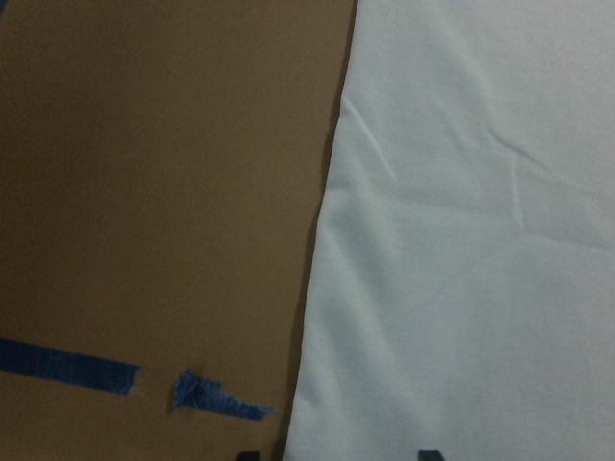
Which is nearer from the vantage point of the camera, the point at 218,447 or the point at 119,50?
the point at 218,447

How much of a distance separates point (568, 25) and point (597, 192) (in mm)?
83

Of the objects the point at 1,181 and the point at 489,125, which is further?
the point at 489,125

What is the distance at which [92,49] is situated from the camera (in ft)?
0.577

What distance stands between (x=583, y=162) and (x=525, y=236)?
0.047 m

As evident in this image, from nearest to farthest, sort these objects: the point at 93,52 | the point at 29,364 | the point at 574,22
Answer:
1. the point at 29,364
2. the point at 93,52
3. the point at 574,22

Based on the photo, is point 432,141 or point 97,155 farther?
point 432,141

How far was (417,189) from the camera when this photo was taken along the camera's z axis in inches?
7.26

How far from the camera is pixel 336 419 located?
16.2 centimetres

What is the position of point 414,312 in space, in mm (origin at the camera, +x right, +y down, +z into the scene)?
(42, 31, 174)

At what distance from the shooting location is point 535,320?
7.12 inches

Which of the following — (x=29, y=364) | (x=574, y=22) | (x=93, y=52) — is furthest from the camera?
(x=574, y=22)

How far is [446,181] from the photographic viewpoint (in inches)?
7.36

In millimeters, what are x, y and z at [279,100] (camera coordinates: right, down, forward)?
(-12, -55, 184)

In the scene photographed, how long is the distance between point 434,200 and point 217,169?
0.089 meters

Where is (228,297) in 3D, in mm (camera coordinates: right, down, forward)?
(-29, 24, 165)

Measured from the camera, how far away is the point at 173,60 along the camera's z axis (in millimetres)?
180

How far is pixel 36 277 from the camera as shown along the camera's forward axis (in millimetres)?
156

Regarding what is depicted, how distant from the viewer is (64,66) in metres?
0.173

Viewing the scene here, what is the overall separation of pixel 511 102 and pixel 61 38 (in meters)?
0.190

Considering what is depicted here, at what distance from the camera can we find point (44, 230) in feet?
0.524

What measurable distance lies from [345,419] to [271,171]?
97 millimetres

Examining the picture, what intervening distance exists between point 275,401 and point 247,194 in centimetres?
7.8
